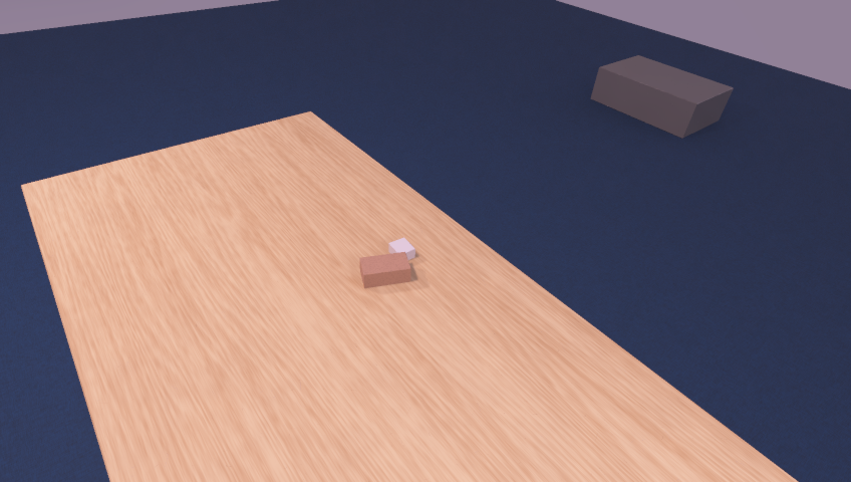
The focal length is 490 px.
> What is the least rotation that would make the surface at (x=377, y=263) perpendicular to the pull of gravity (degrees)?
0 degrees
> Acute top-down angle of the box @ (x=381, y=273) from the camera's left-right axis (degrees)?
15 degrees
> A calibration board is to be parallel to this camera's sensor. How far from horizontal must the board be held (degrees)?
51 degrees
